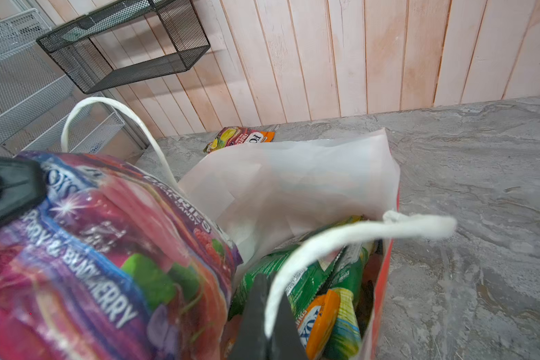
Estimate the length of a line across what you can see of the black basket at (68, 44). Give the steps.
Real size: about 33.8 cm
Edges: (65, 72), (197, 15)
Size in the image = sqrt((197 - 65)^2 + (72 - 15)^2) = 144 px
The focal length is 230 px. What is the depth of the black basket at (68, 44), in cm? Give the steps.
Depth = focal length * real size / size in the image = 230 * 33.8 / 144 = 54.0 cm
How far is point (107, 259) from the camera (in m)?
0.084
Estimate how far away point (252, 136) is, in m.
0.612
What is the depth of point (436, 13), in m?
0.420
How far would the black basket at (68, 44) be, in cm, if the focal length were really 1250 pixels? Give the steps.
Depth = focal length * real size / size in the image = 1250 * 33.8 / 144 = 293.4 cm
